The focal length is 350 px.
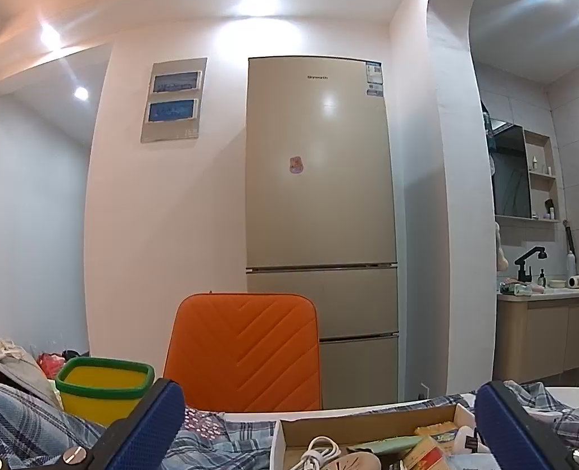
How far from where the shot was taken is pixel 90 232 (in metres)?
1.627

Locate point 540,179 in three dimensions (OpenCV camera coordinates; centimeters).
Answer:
(156.2, -41.3, 175.2)

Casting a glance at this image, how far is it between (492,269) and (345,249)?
0.660 metres

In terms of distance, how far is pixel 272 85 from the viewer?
3.960 ft

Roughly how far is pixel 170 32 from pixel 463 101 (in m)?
1.683

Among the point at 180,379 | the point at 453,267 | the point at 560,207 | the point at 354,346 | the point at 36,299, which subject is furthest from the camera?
the point at 36,299

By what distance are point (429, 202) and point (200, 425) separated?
133.3cm

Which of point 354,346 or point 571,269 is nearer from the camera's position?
point 354,346

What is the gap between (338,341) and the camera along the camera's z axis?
1124mm

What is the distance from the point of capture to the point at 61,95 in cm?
223.0

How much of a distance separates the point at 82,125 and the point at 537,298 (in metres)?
3.760

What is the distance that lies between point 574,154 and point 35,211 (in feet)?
13.959

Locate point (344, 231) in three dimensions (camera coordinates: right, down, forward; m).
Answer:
(0.187, -0.013, 1.164)

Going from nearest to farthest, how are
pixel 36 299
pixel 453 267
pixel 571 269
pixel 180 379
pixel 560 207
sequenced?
pixel 180 379, pixel 453 267, pixel 571 269, pixel 560 207, pixel 36 299

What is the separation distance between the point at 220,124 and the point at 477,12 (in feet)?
5.083

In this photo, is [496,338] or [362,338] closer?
[362,338]

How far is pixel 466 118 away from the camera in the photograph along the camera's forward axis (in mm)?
1318

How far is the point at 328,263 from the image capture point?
3.769 ft

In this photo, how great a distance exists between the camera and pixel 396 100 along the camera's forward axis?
177.1cm

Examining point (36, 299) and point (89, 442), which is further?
point (36, 299)

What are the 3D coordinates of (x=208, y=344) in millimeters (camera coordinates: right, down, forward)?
(-184, 237, 725)

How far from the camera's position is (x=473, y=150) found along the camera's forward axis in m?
1.304

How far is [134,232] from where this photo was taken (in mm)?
1640
